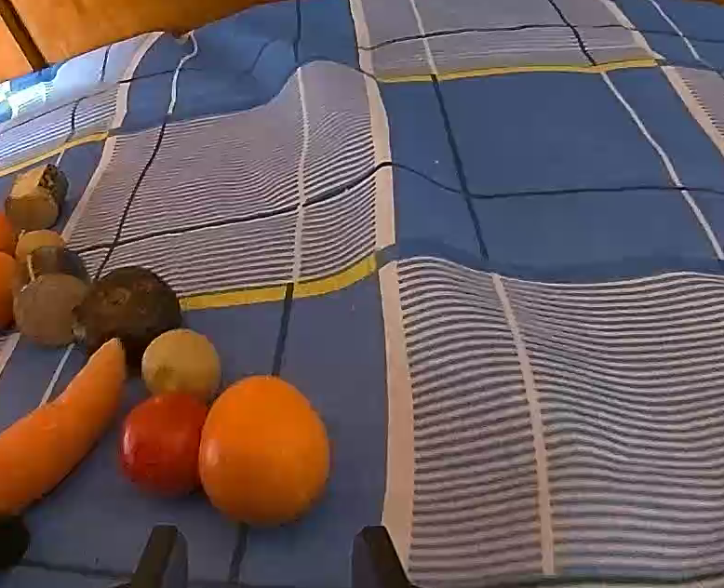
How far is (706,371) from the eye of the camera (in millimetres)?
154

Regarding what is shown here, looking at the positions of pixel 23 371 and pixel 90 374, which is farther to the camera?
pixel 23 371

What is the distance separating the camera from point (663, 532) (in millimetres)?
119

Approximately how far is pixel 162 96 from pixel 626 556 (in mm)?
346

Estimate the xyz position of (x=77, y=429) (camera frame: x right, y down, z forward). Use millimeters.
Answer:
(-88, 41, 159)

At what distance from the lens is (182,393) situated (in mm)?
161

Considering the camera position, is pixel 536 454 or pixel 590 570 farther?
pixel 536 454

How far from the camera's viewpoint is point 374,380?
0.17 meters

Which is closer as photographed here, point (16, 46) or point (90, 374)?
point (90, 374)

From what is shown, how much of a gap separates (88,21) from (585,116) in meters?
0.41

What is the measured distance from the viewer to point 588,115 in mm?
258

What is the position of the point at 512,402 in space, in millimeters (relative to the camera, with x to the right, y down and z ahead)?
(40, 27, 146)

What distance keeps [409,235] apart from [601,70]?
0.18 meters

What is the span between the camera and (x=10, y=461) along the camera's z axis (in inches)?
5.81

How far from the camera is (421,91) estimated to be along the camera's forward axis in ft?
0.96

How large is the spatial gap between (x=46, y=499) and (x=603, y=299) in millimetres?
197

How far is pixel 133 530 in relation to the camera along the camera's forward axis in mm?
146

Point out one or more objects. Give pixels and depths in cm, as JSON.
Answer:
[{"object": "carrot", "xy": [20, 452], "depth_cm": 15.0}]
